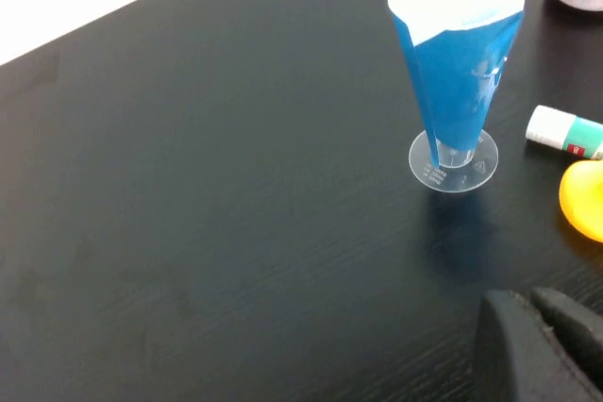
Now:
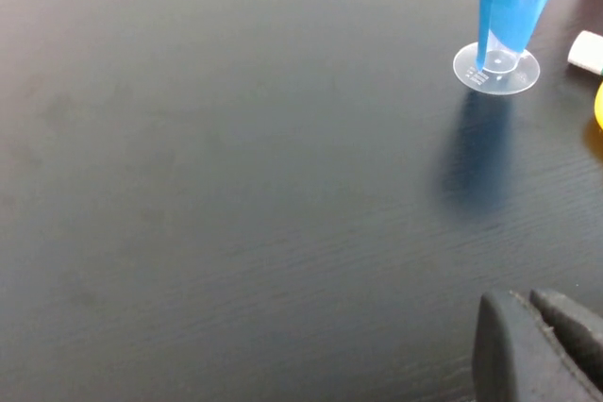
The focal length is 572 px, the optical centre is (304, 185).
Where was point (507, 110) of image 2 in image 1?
[472, 209]
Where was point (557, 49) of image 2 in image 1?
[514, 121]
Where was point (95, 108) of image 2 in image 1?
[62, 280]
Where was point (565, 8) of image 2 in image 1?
[518, 64]
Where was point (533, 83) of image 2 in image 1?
[493, 171]
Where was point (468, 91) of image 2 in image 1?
[429, 192]
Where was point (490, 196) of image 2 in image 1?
[467, 328]
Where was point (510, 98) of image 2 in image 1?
[473, 193]
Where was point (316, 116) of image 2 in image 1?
[281, 252]
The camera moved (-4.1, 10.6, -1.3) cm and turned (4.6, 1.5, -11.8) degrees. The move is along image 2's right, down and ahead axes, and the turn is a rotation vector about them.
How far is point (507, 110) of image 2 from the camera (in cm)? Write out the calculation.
Match in image 1: (472, 209)
Lens distortion: small
Corrected for the turn = (472, 209) rotated by (-4.6, -1.5, 11.8) degrees = (444, 287)
Shift in y = 287 - 110 = 177 px
Pixels from centre = 287 - 185 = 102 px
Depth = (focal length * move down - pixels from centre * move ahead) / shift = (572 * 10.6 - 102 * (-1.3)) / 177 = (6063.2 - (-132.6)) / 177 = 6195.8 / 177 = 35.0 cm
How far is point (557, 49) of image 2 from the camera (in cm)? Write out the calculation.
Match in image 1: (514, 121)
Lens distortion: small
Corrected for the turn = (514, 121) rotated by (-4.6, -1.5, 11.8) degrees = (501, 209)
Shift in y = 209 - 49 = 160 px
Pixels from centre = 209 - 185 = 24 px
Depth = (focal length * move down - pixels from centre * move ahead) / shift = (572 * 10.6 - 24 * (-1.3)) / 160 = (6063.2 - (-31.2)) / 160 = 6094.4 / 160 = 38.1 cm
